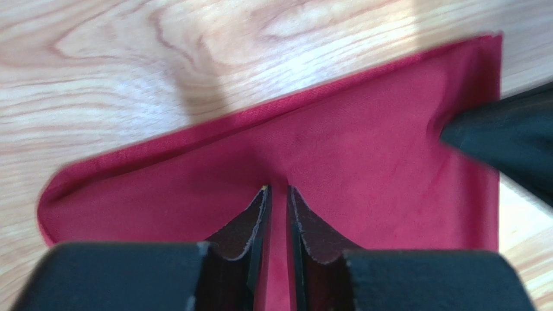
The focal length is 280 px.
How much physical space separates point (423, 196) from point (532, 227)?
0.390 feet

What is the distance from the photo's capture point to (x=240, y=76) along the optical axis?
0.426 ft

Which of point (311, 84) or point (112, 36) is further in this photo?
point (311, 84)

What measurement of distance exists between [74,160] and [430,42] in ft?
0.60

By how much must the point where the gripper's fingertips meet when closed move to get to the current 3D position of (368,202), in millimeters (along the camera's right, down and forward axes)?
(55, 8, 23)

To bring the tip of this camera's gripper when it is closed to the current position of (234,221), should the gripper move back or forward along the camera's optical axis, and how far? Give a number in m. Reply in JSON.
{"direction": "back", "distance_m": 0.053}

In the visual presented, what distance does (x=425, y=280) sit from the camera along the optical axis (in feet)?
0.10

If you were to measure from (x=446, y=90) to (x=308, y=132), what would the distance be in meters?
0.08

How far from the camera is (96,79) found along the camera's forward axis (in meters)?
0.12

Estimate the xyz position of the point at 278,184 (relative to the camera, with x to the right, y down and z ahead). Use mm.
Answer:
(-1, 14, 153)

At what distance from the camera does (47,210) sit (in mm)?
130

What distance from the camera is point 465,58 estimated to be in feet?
0.49

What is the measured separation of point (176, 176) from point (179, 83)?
0.146ft

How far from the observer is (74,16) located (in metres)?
0.11

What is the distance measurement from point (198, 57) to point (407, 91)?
107mm

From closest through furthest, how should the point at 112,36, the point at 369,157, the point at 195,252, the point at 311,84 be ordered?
the point at 195,252
the point at 112,36
the point at 311,84
the point at 369,157

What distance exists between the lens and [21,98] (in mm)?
114

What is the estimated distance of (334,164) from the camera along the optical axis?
6.15 inches

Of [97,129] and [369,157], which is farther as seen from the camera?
[369,157]

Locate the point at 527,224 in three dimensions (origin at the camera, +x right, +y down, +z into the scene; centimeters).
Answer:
(19.4, 5.2, 21.7)

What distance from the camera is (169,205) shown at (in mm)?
142

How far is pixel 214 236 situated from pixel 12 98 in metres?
0.11

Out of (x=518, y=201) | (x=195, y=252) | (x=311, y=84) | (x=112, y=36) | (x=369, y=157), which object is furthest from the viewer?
(x=518, y=201)

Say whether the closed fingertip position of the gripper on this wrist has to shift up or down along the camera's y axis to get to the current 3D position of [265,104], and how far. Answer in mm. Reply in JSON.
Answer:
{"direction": "up", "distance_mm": 45}

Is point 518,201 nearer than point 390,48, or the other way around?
point 390,48

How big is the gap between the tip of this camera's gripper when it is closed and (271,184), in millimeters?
7

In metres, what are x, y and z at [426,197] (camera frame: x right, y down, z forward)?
(0.095, 0.026, 0.181)
